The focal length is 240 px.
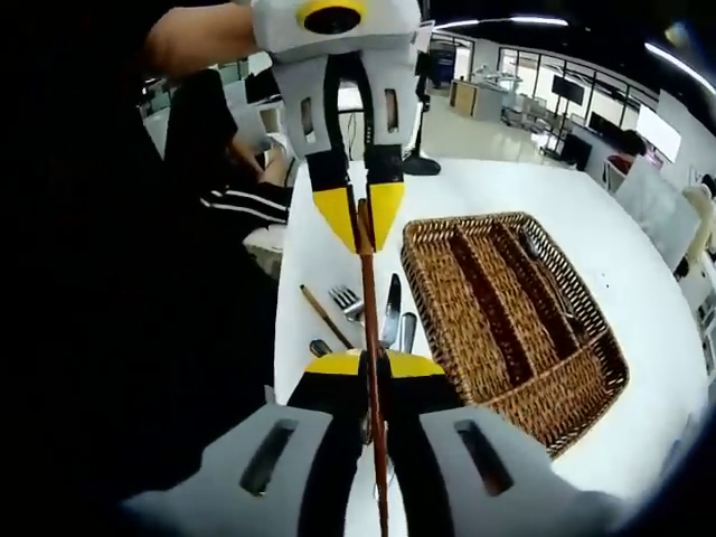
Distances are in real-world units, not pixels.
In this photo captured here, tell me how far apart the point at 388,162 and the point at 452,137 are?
3641 millimetres

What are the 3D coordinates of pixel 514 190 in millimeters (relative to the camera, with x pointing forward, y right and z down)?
(518, 373, -153)

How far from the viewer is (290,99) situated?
107 mm

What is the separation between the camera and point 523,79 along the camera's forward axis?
363.8 cm

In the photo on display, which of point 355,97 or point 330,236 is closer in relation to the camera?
point 330,236

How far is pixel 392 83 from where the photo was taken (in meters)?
0.11

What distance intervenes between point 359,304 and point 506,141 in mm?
4248

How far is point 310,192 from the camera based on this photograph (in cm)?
48.4

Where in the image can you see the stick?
[367,302]

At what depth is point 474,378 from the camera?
0.708 ft

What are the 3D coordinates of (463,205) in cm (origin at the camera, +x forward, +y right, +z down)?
(45.6, 19.4, -9.2)

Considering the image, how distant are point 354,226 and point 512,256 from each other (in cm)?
29.3

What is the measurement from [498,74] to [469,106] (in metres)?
1.34

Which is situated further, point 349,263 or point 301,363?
point 349,263

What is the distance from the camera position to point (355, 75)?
0.12 metres

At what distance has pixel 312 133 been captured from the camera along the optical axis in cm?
11.8

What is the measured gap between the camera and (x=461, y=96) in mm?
4007

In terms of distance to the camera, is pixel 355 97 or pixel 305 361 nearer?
pixel 305 361
